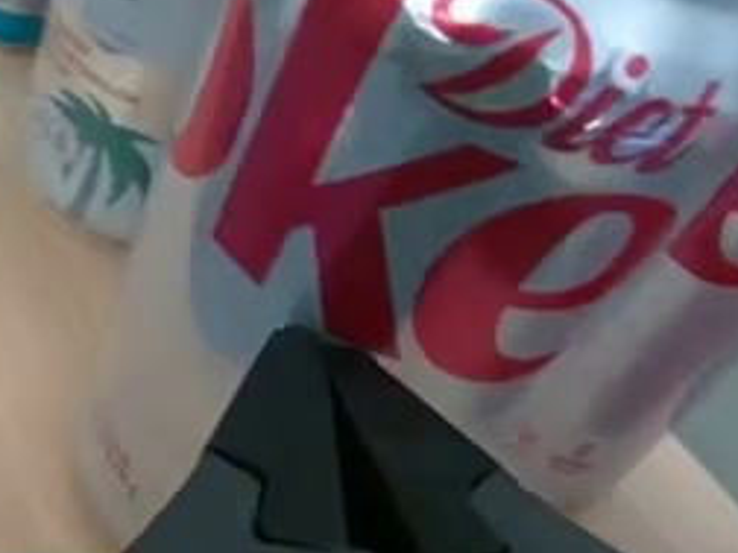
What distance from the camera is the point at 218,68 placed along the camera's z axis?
11.2 centimetres

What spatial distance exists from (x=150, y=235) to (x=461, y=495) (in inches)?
2.79

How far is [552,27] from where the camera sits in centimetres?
9.2

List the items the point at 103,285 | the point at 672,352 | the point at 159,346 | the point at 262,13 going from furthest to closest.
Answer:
the point at 103,285
the point at 672,352
the point at 159,346
the point at 262,13

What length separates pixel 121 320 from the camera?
0.14 metres

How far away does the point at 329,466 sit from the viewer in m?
0.07

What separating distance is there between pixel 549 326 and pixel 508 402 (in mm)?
15

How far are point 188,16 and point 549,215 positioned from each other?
0.09 metres

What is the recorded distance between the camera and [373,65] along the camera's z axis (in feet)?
0.31

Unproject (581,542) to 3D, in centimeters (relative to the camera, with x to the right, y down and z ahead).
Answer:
(1.4, 1.8, 6.7)

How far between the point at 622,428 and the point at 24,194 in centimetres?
13.1

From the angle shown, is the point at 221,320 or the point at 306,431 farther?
the point at 221,320

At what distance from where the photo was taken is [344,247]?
106mm

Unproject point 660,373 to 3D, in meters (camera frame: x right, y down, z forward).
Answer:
(0.049, 0.016, 0.170)

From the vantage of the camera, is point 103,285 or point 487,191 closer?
point 487,191

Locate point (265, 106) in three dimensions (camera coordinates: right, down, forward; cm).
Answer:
(-1.2, -1.9, 10.4)

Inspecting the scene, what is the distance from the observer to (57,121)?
190mm

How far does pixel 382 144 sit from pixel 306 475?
0.04 m

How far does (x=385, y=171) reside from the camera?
99 millimetres

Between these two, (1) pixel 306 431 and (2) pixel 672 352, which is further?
(2) pixel 672 352

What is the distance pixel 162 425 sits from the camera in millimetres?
133

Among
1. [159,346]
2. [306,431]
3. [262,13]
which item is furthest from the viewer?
[159,346]

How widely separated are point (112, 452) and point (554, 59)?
92mm
